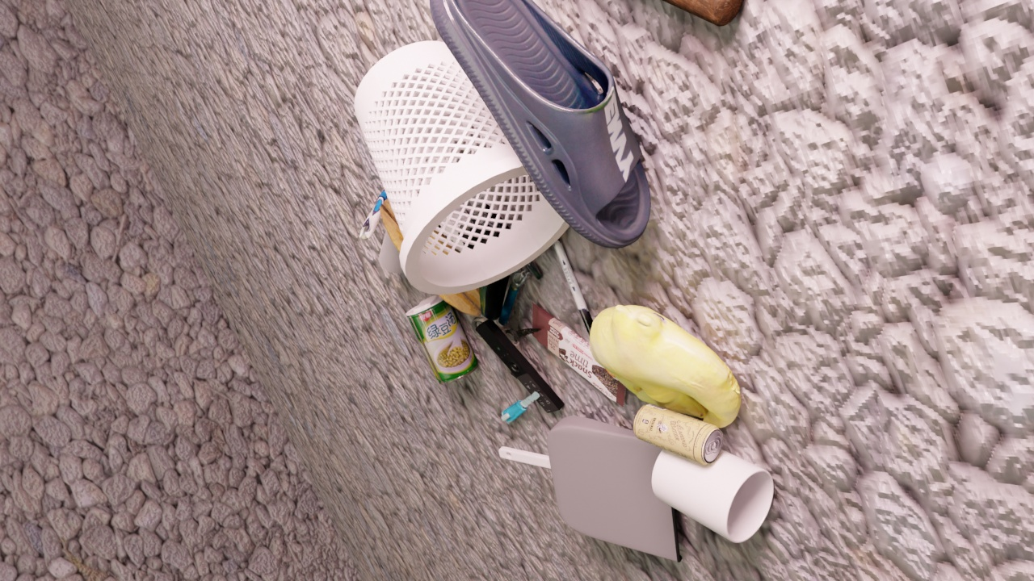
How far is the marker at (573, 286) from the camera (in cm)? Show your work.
Opposite edges: (556, 242), (590, 328)
True span across the view ≈ 10.3 cm
Apparent span = √((590 - 556)² + (328 - 242)²) = 92 px
Focal length ≈ 740 px
Depth = focal length · true span / apparent span = 740 · 10.3 / 92 = 82.8 cm
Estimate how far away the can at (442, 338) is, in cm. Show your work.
Opposite edges: (424, 300), (460, 377)
True span across the view ≈ 12.7 cm
Apparent span = √((460 - 424)² + (377 - 300)²) = 85 px
Depth = focal length · true span / apparent span = 740 · 12.7 / 85 = 110.6 cm
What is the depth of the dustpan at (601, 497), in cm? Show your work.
Opposite edges: (499, 450), (679, 560)
True span across the view ≈ 26.2 cm
Apparent span = √((679 - 499)² + (560 - 450)²) = 211 px
Depth = focal length · true span / apparent span = 740 · 26.2 / 211 = 91.9 cm
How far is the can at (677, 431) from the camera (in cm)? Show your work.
Opposite edges: (634, 418), (721, 450)
True span across the view ≈ 9.0 cm
Apparent span = √((721 - 634)² + (450 - 418)²) = 93 px
Depth = focal length · true span / apparent span = 740 · 9.0 / 93 = 71.6 cm
